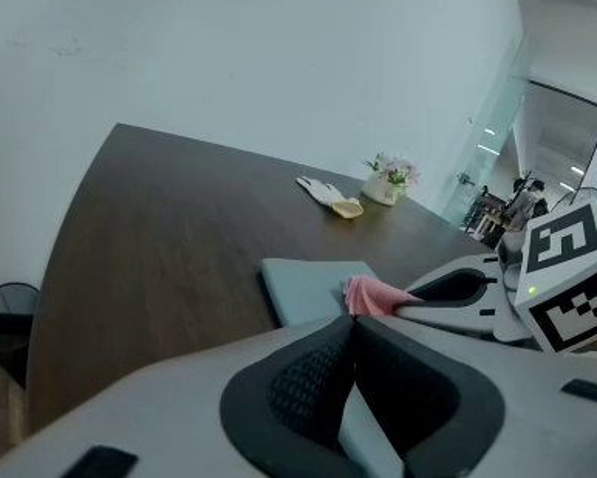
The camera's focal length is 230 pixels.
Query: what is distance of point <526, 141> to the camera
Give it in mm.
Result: 2159 mm
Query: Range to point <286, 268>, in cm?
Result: 26.6 cm
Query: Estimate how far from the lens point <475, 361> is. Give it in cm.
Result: 6.1 cm
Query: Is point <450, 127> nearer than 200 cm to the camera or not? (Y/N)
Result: Y
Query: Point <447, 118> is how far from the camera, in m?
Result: 1.112 m
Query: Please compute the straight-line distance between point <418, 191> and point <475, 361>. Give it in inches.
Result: 59.7 in
